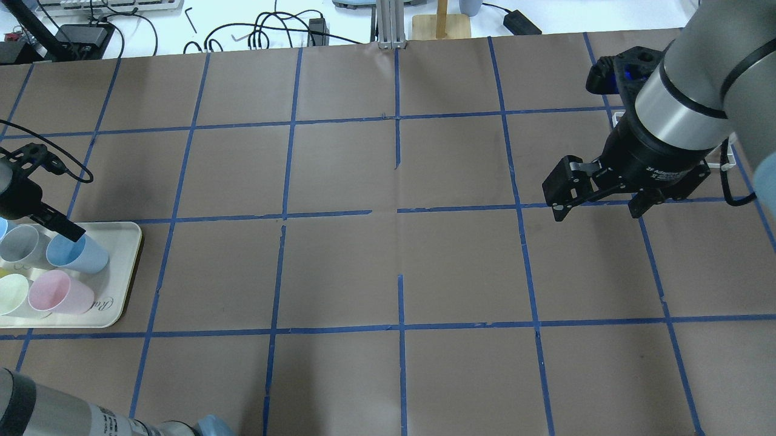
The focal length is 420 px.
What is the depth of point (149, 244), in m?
0.88
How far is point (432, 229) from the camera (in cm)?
86.3
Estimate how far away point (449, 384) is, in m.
0.74
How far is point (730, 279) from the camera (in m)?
0.79
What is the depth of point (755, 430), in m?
0.69
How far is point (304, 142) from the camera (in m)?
0.97
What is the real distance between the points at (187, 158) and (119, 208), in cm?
17.8
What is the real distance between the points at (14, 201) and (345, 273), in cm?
56.1
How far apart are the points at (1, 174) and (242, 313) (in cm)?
44.0
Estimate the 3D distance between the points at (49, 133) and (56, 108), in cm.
7.3
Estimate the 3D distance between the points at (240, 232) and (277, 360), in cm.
27.7
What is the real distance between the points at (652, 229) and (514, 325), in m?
0.34
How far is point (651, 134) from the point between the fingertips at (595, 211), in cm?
17.8
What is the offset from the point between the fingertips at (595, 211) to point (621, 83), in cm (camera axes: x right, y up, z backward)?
-4.2, 11.1, 13.3
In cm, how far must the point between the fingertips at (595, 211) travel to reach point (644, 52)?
18.4
